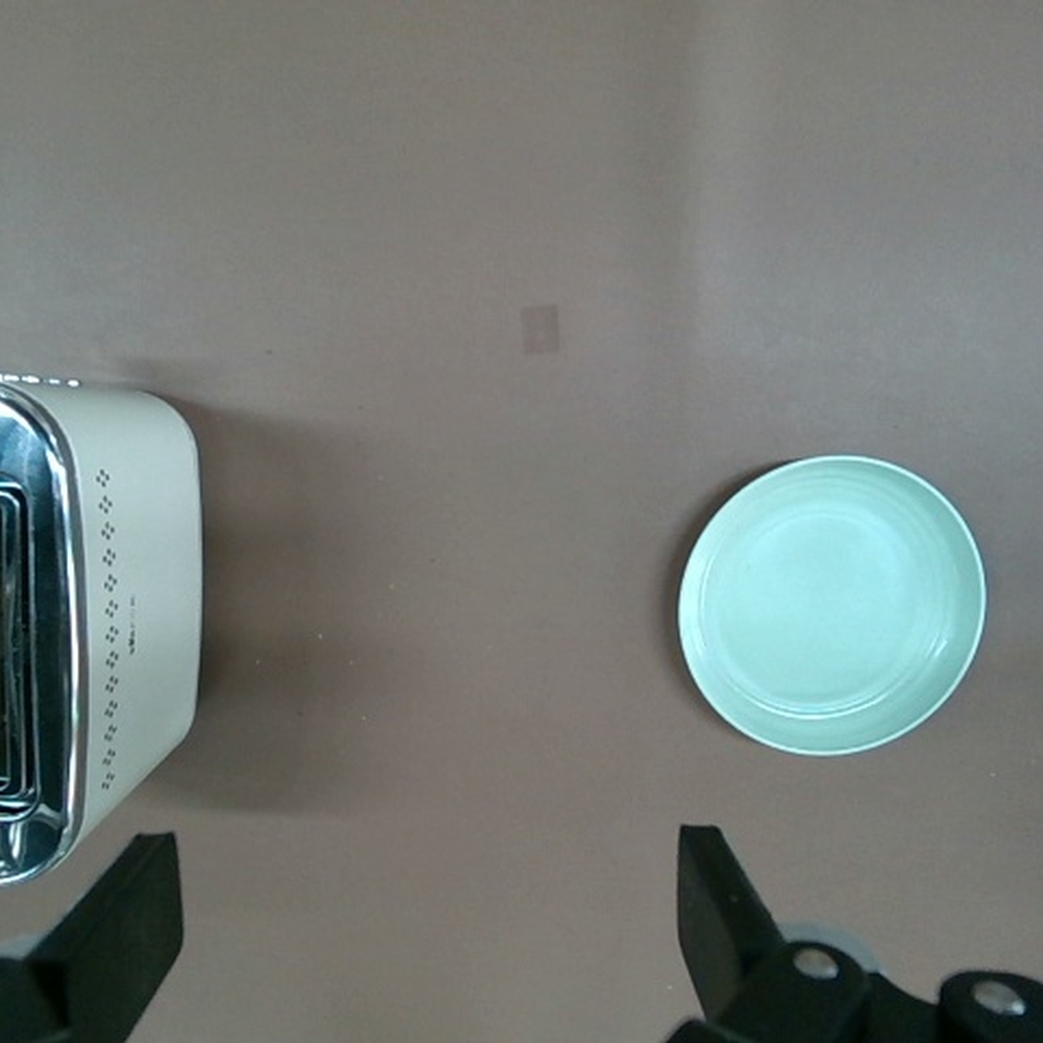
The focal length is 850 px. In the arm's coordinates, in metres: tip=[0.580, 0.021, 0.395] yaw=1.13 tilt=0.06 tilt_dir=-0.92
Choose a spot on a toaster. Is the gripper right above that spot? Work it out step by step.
Toaster: at (38, 494)
Where the gripper would land: (489, 538)
Error right in the picture ≈ -0.198 m
Error up in the picture ≈ 0.051 m
Picture right, in the arm's axes = (cos(yaw), sin(yaw)) = (cos(1.13), sin(1.13)) = (0.427, 0.904)
Picture up, in the arm's axes = (-sin(yaw), cos(yaw)) = (-0.904, 0.427)
Move = error right × picture right + error up × picture up = -0.198 × (0.427, 0.904) + 0.051 × (-0.904, 0.427) = (-0.131, -0.157) m
Goal = tip + move = (0.580, 0.021) + (-0.131, -0.157) = (0.449, -0.136) m
Distance to move = √((-0.131)² + (-0.157)²) = 0.204 m
Lined up (within 0.02 m)? 0.204 ≥ 0.02, so no
